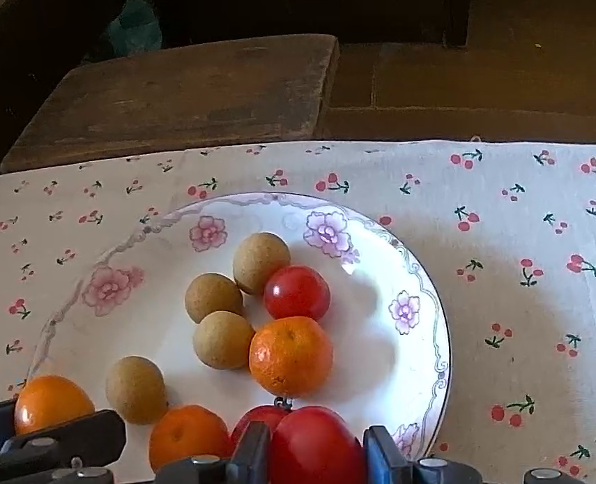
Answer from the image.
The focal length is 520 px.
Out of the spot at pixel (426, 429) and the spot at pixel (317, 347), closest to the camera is the spot at pixel (426, 429).
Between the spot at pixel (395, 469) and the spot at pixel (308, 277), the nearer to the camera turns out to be the spot at pixel (395, 469).
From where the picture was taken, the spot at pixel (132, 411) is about 20.2cm away.
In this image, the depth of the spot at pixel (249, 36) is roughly 87.9cm.
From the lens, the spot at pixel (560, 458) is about 17.6cm away.
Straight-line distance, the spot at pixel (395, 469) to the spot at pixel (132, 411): 13.9cm.
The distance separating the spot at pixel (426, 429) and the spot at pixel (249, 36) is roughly 84.5cm.
